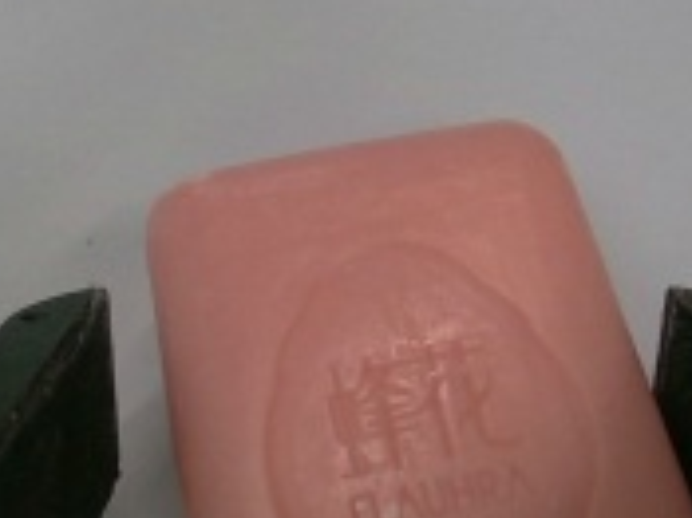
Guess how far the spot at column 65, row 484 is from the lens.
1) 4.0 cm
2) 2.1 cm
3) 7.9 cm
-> 3) 7.9 cm
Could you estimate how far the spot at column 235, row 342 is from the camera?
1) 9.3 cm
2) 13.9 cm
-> 1) 9.3 cm
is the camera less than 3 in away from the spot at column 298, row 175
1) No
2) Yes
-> 1) No
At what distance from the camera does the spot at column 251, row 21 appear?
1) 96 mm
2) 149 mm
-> 2) 149 mm
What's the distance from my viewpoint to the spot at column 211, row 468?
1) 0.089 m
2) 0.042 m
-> 1) 0.089 m
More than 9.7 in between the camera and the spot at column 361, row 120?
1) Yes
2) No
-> 2) No
